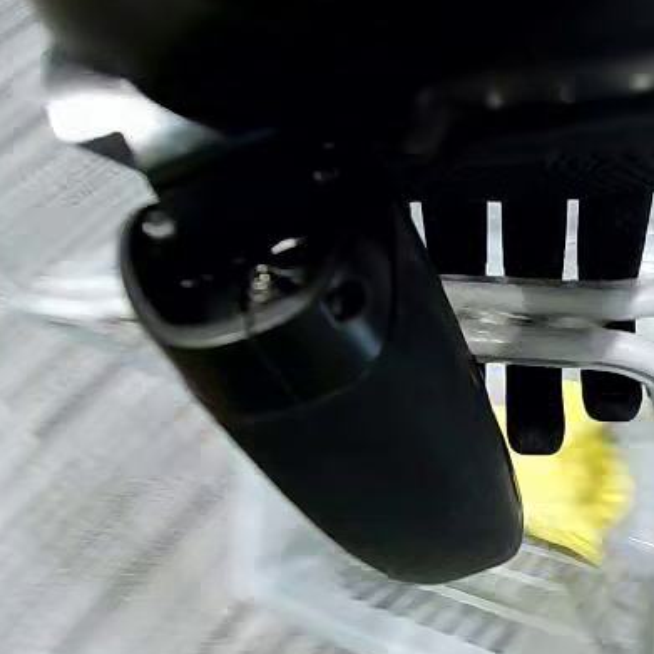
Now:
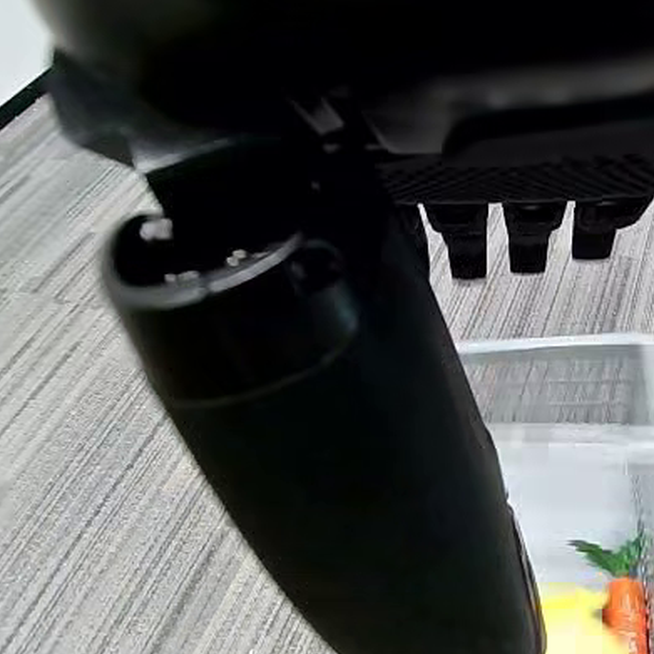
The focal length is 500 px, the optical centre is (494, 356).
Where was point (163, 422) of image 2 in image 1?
hidden
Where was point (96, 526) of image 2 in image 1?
hidden
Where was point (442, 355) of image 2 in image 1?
on the gripper
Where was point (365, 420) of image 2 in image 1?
on the gripper
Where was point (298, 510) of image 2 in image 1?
on the gripper
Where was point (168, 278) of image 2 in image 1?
on the gripper
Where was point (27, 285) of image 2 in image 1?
out of view
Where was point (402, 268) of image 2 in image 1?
on the gripper
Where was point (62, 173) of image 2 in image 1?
out of view
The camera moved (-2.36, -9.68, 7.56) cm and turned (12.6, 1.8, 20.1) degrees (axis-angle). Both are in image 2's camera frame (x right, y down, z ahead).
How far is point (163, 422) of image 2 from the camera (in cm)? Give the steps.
In image 1: hidden, so can't triangulate
Depth by eye ≈ 80.9 cm
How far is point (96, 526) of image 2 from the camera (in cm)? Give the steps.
In image 1: hidden, so can't triangulate
Depth by eye ≈ 72.0 cm
